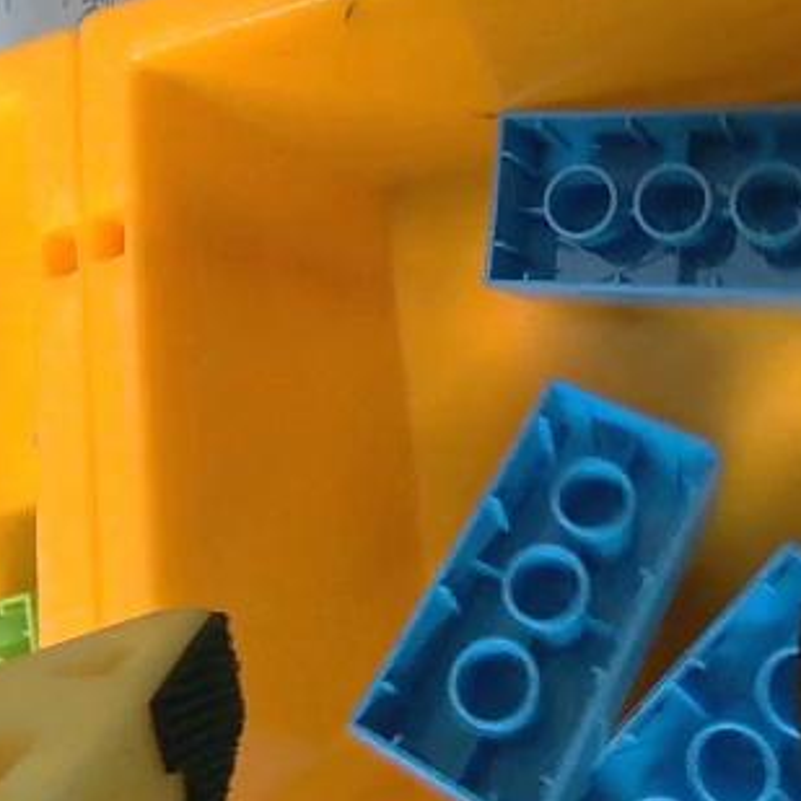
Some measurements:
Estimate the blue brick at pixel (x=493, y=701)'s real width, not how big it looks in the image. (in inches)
Close to 1.3 in.
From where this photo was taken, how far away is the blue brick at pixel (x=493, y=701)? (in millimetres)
It's roughly 155 mm from the lens.
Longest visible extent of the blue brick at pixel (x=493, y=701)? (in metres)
About 0.063 m, I think.
